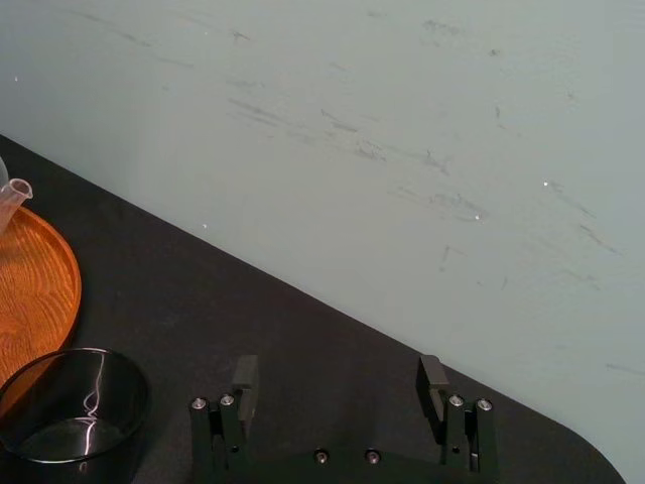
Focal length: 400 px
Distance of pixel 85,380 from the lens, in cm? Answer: 22.7 centimetres.
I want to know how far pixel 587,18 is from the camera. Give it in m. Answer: 0.301 metres.
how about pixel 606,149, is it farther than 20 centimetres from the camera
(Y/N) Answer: Y.
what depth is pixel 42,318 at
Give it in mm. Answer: 290 millimetres.
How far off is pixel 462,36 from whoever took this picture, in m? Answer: 0.334 metres.
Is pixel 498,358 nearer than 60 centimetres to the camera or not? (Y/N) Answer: Y.
